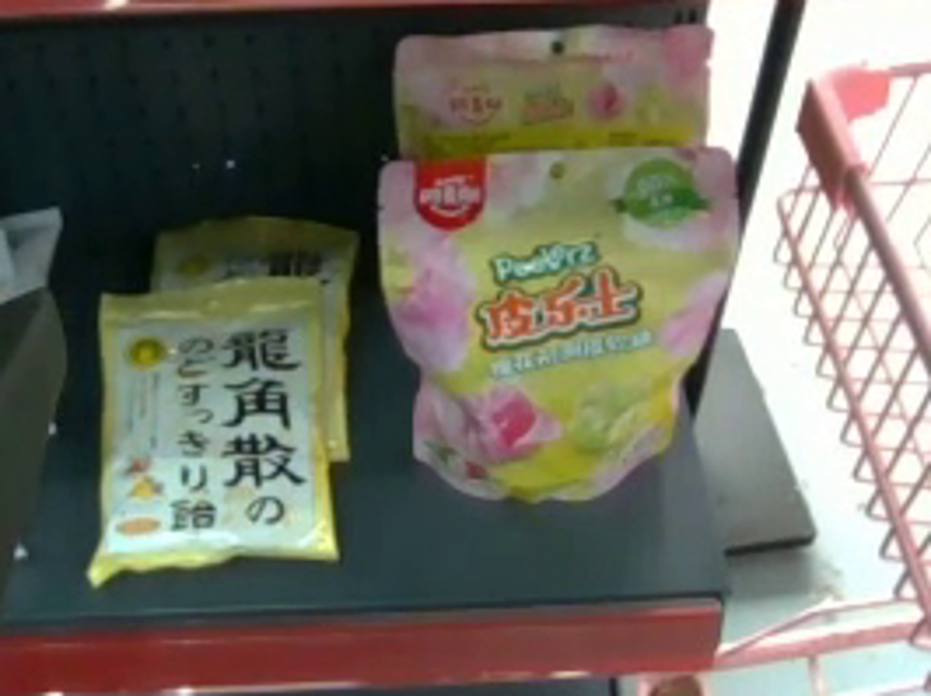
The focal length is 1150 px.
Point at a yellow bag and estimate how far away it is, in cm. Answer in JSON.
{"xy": [225, 424], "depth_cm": 64.4}
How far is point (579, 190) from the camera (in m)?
0.538
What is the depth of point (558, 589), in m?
0.610
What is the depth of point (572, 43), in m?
0.575
